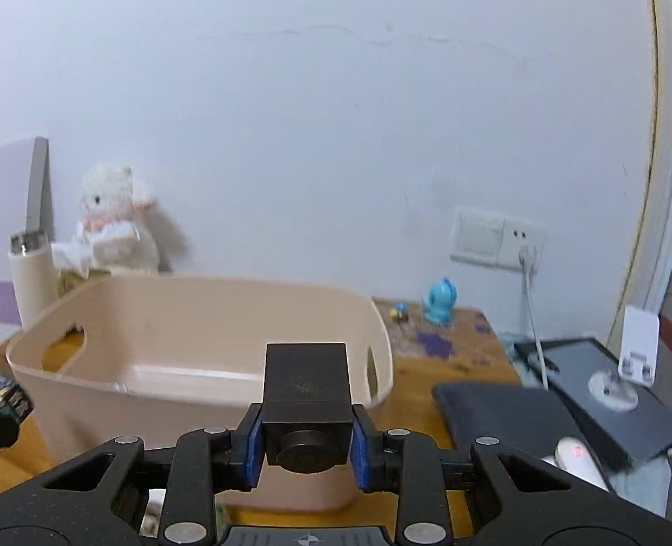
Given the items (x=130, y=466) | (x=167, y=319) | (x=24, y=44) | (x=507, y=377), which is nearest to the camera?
(x=130, y=466)

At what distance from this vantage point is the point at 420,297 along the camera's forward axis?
722mm

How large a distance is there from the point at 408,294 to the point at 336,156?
273mm

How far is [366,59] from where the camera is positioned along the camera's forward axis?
595 mm

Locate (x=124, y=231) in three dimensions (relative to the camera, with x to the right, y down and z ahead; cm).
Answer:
(-33.4, -7.4, 58.4)

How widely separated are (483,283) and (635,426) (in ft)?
1.216

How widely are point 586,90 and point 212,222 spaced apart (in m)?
0.723

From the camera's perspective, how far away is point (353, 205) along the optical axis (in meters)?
0.677

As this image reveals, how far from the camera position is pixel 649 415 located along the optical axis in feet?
1.563

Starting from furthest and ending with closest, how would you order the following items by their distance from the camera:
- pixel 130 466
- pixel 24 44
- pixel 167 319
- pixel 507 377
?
pixel 24 44
pixel 507 377
pixel 167 319
pixel 130 466

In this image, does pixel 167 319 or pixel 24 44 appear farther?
pixel 24 44

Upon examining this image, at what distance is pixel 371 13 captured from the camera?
56.8 centimetres

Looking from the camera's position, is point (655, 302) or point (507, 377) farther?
point (655, 302)

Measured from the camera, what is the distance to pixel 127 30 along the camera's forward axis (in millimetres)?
579

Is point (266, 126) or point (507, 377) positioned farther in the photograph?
point (266, 126)

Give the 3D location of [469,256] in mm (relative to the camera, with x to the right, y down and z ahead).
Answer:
(234, -32, 689)

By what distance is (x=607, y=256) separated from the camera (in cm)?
67.0

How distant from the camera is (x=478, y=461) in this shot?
3.18 inches

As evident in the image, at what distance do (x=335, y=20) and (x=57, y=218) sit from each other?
66.1cm

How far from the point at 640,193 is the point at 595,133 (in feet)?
0.523

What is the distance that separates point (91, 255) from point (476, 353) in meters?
0.589

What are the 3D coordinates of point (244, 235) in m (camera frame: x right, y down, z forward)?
(-0.160, -0.068, 0.702)

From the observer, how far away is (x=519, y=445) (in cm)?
30.6
